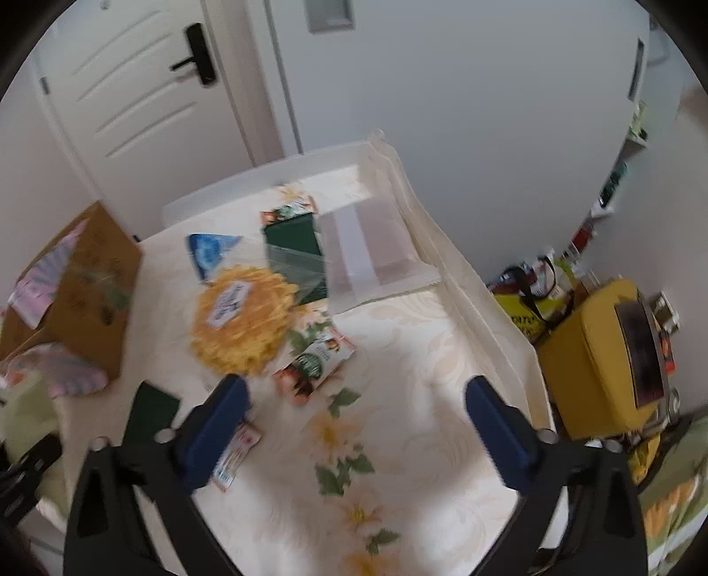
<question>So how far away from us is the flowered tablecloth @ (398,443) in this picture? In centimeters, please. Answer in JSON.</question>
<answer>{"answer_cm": 15.0}</answer>
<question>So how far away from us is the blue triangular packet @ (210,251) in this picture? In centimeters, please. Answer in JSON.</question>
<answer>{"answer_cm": 22.8}</answer>
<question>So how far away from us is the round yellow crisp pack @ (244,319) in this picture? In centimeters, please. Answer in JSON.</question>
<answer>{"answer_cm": 17.3}</answer>
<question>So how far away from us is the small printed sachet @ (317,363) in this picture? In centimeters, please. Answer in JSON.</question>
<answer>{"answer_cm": 17.6}</answer>
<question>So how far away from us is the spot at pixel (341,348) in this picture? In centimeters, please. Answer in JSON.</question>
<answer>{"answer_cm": 18.4}</answer>
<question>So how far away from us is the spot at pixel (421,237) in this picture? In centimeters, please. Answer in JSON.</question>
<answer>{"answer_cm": 18.6}</answer>
